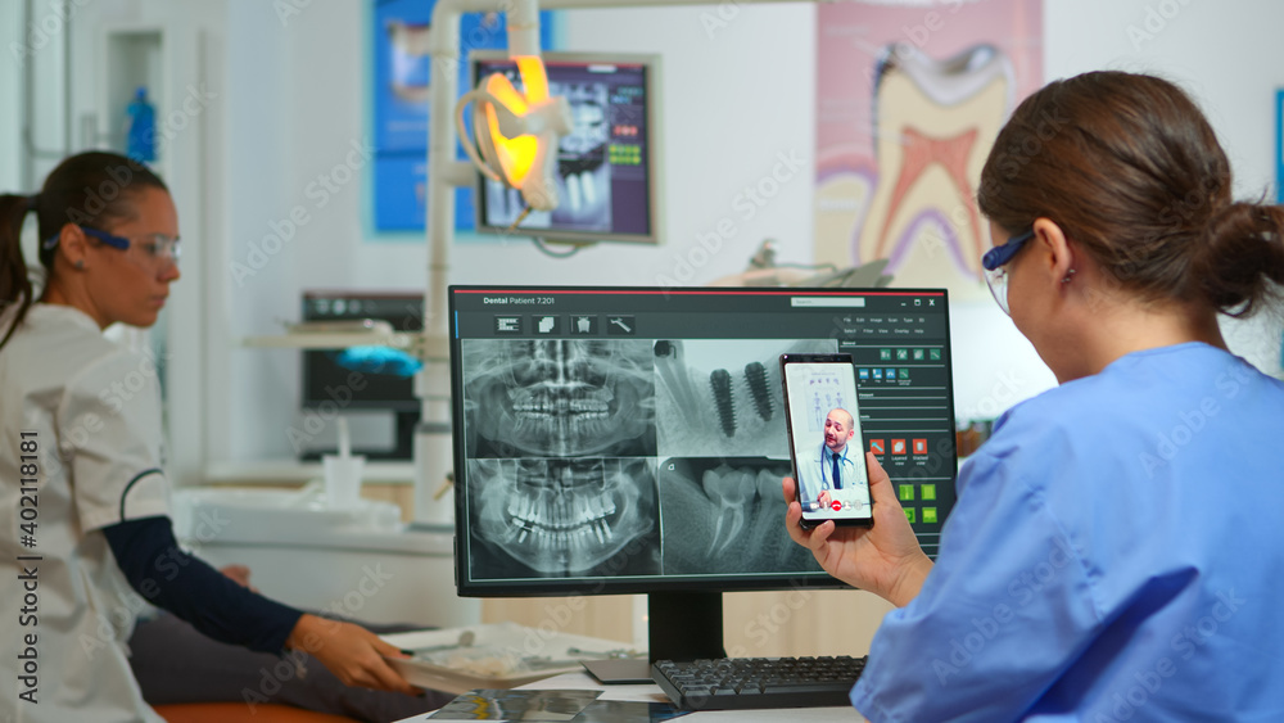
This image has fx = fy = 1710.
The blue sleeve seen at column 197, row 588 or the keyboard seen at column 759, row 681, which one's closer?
The keyboard
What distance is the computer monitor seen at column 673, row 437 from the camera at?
1.83 meters
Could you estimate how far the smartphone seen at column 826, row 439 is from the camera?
1.68 meters
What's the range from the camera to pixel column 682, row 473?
1.82 meters
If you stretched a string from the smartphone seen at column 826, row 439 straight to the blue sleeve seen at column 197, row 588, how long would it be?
0.80 meters
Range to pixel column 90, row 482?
2.02 meters
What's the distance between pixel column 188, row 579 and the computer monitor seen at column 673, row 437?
0.62 meters
